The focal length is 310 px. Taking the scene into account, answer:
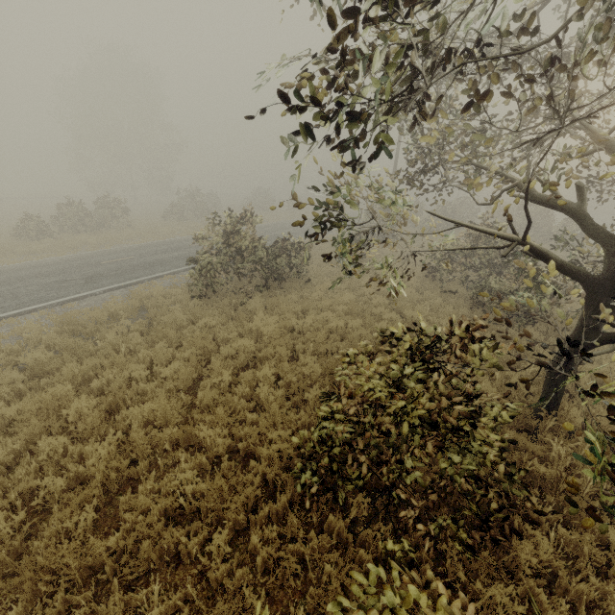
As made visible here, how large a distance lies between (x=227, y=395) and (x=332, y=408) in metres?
3.09

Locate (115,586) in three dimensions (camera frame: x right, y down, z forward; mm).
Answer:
(-2281, 3321, 3658)

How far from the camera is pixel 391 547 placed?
392cm

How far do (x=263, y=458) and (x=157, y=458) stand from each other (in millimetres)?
2011

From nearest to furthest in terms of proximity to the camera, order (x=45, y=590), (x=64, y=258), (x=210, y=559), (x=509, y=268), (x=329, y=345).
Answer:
(x=45, y=590) < (x=210, y=559) < (x=329, y=345) < (x=509, y=268) < (x=64, y=258)

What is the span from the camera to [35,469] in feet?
16.7

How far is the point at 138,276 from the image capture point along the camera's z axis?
47.3 feet

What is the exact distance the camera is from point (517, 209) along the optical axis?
2648 centimetres

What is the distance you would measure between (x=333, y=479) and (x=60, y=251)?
2155 cm

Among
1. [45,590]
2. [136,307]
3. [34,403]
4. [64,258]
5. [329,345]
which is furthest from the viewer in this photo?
[64,258]

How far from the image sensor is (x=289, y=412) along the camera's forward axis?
20.6 ft

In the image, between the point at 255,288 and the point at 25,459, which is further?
the point at 255,288

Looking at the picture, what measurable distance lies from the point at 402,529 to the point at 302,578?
1739mm

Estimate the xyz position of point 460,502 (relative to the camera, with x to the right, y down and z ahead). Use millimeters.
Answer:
(2401, 3048, 4816)

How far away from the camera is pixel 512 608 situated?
3486 millimetres

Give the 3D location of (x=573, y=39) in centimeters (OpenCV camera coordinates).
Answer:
(554, -558, 641)

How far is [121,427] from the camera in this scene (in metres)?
6.00

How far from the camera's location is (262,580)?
3.97 meters

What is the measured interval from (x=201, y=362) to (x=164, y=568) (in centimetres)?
446

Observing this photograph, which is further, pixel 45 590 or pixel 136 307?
pixel 136 307

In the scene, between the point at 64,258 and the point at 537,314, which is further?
the point at 64,258

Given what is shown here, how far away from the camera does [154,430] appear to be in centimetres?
571
